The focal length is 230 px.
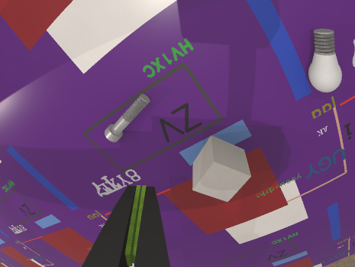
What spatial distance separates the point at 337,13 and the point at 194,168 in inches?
6.16

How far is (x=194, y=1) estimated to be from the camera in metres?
0.120

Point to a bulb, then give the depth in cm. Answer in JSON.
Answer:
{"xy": [324, 62], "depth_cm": 11.5}

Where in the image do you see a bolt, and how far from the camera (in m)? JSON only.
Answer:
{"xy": [130, 114], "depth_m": 0.155}

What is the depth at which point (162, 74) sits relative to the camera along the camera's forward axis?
0.147 meters

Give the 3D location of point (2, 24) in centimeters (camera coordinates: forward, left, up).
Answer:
(12.6, 13.2, 8.5)

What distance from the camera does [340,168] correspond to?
0.182m

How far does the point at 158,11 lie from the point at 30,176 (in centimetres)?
21.3

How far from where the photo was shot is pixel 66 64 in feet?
0.476

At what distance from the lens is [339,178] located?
19.0 cm

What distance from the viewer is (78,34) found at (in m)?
0.133

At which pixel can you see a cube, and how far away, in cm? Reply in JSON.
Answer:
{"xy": [220, 169], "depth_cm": 14.9}

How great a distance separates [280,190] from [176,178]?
0.330 feet

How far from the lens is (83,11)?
4.89 inches

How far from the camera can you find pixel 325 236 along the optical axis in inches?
9.85

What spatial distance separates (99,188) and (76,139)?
60mm

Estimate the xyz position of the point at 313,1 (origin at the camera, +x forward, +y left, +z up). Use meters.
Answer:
(0.112, -0.087, 0.083)
